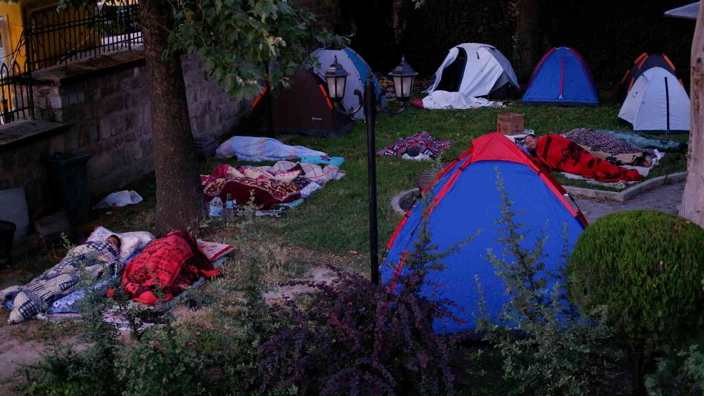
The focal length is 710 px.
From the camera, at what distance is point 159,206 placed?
7020 mm

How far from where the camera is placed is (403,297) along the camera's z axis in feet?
12.7

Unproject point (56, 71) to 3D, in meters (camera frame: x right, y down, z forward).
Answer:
(-3.13, -1.34, 7.53)

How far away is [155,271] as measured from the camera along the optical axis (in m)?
5.75

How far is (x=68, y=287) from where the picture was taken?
5676 millimetres

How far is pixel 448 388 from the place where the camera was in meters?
3.62

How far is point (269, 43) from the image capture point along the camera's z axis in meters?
4.76

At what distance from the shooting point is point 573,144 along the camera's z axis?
9438mm

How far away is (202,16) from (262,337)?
3.01 m

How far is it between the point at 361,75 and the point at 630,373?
971 centimetres

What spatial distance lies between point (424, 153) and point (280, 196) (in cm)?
288

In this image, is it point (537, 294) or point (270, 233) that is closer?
point (537, 294)

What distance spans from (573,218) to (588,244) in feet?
4.37

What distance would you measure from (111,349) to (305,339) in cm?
117

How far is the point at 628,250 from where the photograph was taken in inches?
147

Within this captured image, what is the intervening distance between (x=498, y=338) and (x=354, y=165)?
591cm

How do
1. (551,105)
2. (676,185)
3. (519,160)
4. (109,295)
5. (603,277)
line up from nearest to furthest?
(603,277)
(109,295)
(519,160)
(676,185)
(551,105)

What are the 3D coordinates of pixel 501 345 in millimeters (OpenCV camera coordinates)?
(840, 828, 3986)

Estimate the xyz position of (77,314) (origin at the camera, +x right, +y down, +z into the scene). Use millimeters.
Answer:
(-2084, 883, 5391)

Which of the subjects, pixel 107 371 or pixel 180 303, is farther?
pixel 180 303

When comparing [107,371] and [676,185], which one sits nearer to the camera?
[107,371]

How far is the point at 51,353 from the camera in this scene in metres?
4.84

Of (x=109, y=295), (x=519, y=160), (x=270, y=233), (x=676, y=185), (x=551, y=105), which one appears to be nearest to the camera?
(x=109, y=295)
